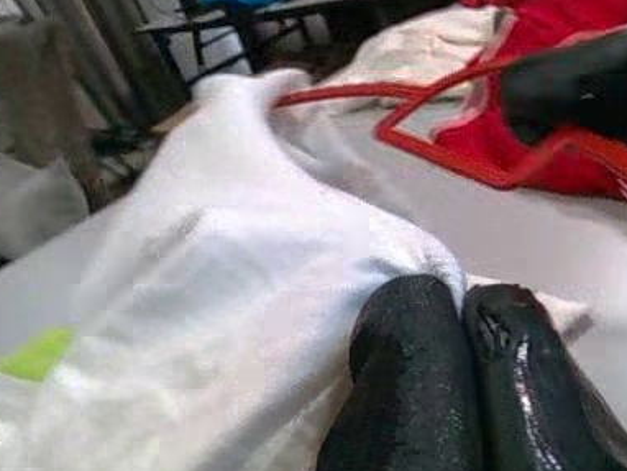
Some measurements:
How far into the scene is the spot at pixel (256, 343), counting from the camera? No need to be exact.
11 centimeters
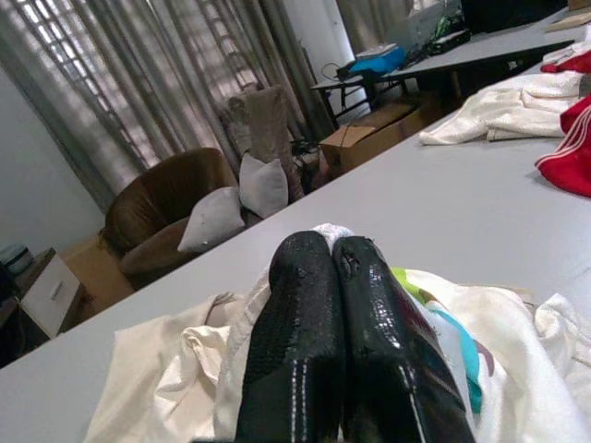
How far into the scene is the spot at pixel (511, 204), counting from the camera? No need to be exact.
46 centimeters
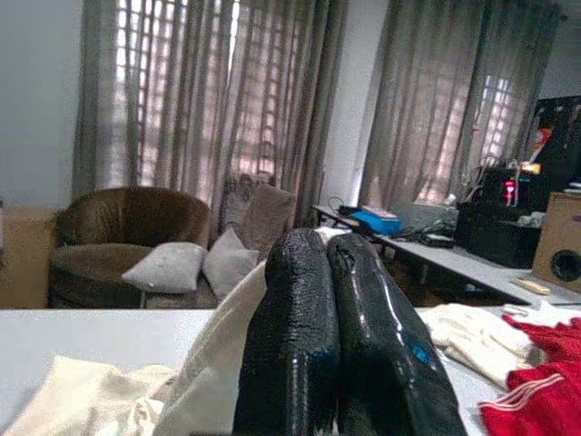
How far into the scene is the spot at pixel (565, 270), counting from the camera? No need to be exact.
127 centimeters
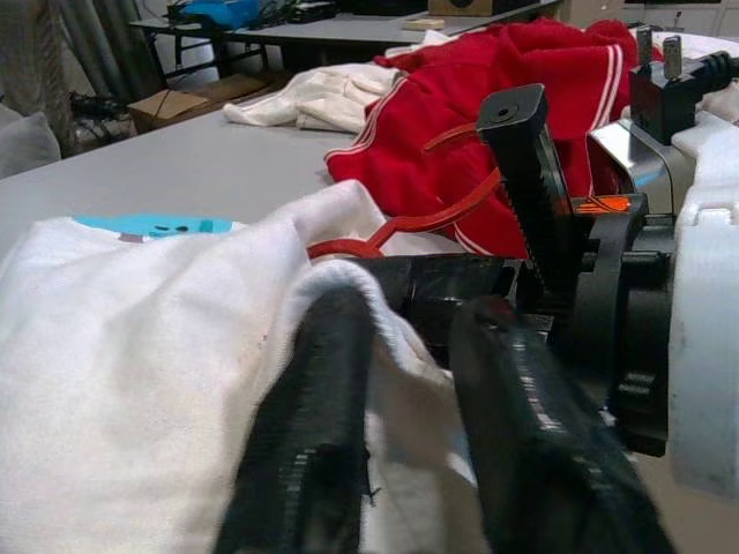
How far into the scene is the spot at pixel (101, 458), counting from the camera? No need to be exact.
10 centimeters
